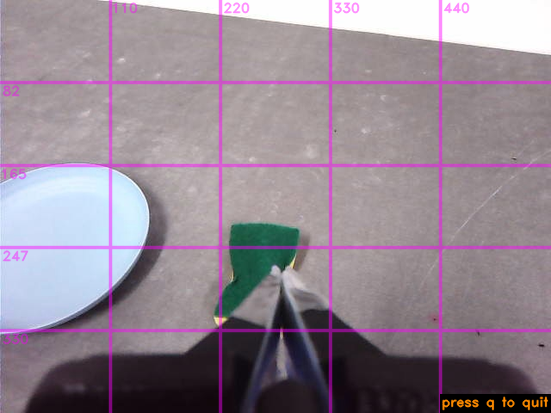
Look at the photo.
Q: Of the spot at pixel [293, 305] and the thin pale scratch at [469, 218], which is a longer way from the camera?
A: the thin pale scratch at [469, 218]
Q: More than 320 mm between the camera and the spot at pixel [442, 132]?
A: yes
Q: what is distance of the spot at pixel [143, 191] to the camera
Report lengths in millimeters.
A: around 448 mm
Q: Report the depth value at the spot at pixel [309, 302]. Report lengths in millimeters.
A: around 104 mm
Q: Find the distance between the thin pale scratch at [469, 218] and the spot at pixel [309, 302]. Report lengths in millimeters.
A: around 373 mm
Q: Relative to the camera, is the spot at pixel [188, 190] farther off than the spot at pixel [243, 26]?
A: no
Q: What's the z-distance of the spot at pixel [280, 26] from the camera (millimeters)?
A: around 711 mm
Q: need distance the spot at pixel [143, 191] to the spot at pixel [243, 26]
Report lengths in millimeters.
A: around 416 mm
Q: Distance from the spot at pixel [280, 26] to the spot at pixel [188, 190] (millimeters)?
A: around 419 mm
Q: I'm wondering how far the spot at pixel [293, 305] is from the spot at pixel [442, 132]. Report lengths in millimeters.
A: around 479 mm
